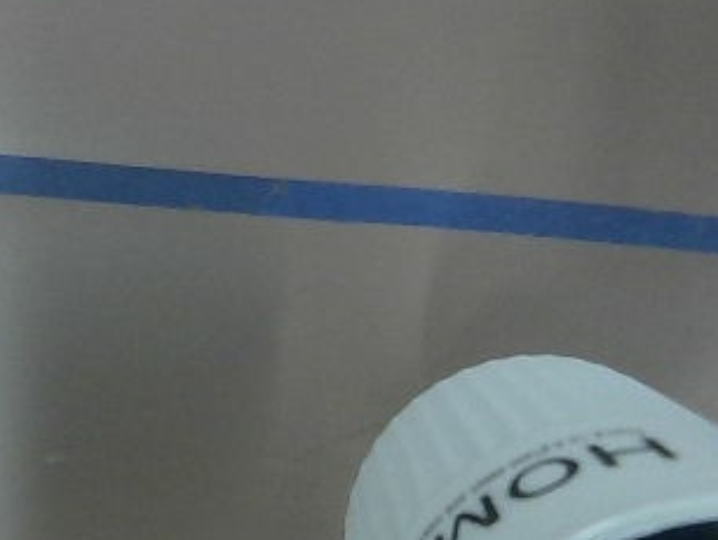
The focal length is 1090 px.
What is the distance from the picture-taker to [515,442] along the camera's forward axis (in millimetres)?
170

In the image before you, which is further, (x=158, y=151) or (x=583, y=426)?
(x=158, y=151)

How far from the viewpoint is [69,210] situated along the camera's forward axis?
0.279 m

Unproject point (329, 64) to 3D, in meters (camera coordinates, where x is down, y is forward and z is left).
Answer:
(-0.052, 0.284, 0.008)

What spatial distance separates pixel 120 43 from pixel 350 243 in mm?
78

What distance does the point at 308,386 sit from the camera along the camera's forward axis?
0.291 m

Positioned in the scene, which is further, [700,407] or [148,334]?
[700,407]

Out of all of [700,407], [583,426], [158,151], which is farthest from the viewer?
[700,407]

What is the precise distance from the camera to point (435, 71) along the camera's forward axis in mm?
288

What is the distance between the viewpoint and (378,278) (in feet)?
0.954

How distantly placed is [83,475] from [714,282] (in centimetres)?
17.9

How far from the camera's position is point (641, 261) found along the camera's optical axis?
0.982 feet

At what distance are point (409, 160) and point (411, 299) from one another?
37mm

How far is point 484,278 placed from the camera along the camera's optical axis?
0.294 m

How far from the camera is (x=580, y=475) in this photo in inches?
5.96

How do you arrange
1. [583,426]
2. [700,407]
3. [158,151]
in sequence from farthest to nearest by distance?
[700,407] → [158,151] → [583,426]

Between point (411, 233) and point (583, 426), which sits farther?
point (411, 233)

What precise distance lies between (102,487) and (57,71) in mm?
109

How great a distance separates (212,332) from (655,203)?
12.3cm

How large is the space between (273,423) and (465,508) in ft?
0.453

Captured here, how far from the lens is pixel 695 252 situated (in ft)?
0.988

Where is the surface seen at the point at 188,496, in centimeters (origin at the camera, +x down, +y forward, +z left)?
(6.1, 29.0, 4.6)

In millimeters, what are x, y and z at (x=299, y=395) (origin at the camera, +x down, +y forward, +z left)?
(34, 291, 16)
